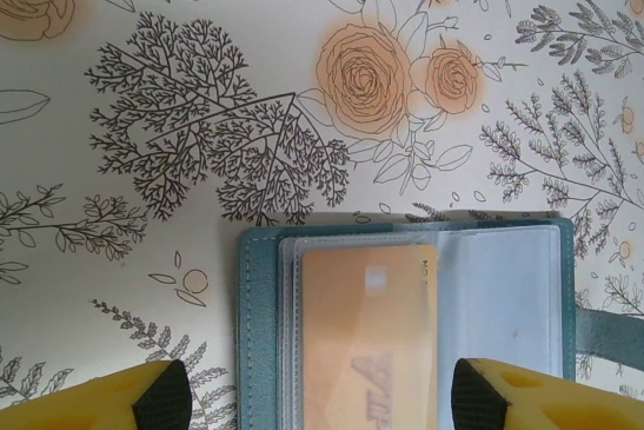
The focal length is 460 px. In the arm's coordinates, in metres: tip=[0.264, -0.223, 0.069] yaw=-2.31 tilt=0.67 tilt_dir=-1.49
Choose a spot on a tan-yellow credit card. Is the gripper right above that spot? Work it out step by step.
Tan-yellow credit card: pixel (365, 341)
Going straight down, the gripper lands at: (241, 331)
Gap right in the picture: about 0.040 m
Gap up in the picture: about -0.007 m
Picture right, in the arm's axes = (cos(yaw), sin(yaw)) = (cos(-2.31), sin(-2.31)) = (-0.674, -0.739)
Picture up, in the arm's axes = (-sin(yaw), cos(yaw)) = (0.739, -0.674)
Move = gap right * picture right + gap up * picture up = 0.040 * (-0.674, -0.739) + (-0.007) * (0.739, -0.674) = (-0.032, -0.025) m
Goal = tip + move = (0.264, -0.223) + (-0.032, -0.025) = (0.232, -0.248) m
Distance to move = sqrt((-0.032)^2 + (-0.025)^2) = 0.041 m
Lined up (within 0.02 m)? 0.041 >= 0.02, so no
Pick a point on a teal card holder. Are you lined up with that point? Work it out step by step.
Teal card holder: pixel (258, 377)
Going straight down, the gripper lands at: (241, 331)
Gap right in the picture: about 0.005 m
Gap up in the picture: about -0.014 m
Picture right, in the arm's axes = (cos(yaw), sin(yaw)) = (cos(-2.31), sin(-2.31)) = (-0.674, -0.739)
Picture up, in the arm's axes = (-sin(yaw), cos(yaw)) = (0.739, -0.674)
Move = gap right * picture right + gap up * picture up = 0.005 * (-0.674, -0.739) + (-0.014) * (0.739, -0.674) = (-0.014, 0.006) m
Goal = tip + move = (0.264, -0.223) + (-0.014, 0.006) = (0.250, -0.217) m
Distance to move = sqrt((-0.014)^2 + 0.006^2) = 0.015 m
Lined up (within 0.02 m)? 0.015 < 0.02, so yes
